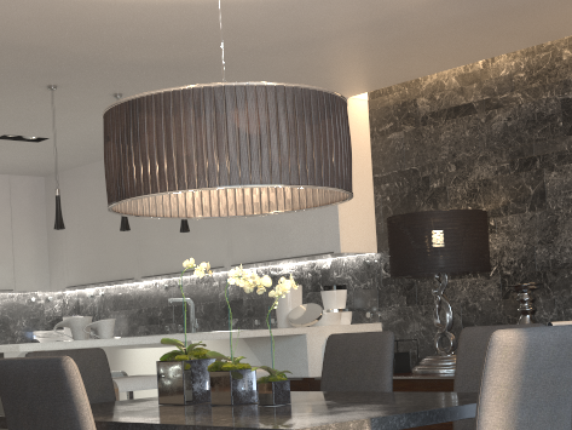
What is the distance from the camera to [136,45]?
5.56 m

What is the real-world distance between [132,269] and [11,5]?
407 centimetres

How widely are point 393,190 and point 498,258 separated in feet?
3.12

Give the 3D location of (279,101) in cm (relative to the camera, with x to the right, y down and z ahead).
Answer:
(-2, -33, 316)

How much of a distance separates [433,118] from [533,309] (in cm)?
155

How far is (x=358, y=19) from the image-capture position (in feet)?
17.6

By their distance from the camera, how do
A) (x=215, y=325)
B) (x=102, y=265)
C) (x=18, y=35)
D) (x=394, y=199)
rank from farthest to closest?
(x=102, y=265)
(x=215, y=325)
(x=394, y=199)
(x=18, y=35)

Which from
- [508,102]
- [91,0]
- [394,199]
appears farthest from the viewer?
[394,199]

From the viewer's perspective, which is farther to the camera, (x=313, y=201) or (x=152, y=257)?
(x=152, y=257)

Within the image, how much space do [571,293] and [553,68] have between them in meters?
1.30

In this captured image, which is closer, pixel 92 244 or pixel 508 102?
pixel 508 102

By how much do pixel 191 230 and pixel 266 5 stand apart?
10.8 feet

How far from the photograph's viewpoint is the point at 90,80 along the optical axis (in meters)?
6.23

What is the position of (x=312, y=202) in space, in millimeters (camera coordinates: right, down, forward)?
(91, -40, 3651)

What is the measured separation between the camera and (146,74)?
6174mm

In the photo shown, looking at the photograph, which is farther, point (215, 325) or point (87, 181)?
point (87, 181)

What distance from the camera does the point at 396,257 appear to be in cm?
622

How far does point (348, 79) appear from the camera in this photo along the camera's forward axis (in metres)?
6.61

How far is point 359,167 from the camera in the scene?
7.12 meters

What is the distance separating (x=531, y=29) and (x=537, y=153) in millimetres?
823

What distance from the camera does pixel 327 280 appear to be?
7449mm

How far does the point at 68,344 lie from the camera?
17.9ft

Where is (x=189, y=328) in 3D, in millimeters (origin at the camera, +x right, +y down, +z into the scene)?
(-786, 924, 8587)
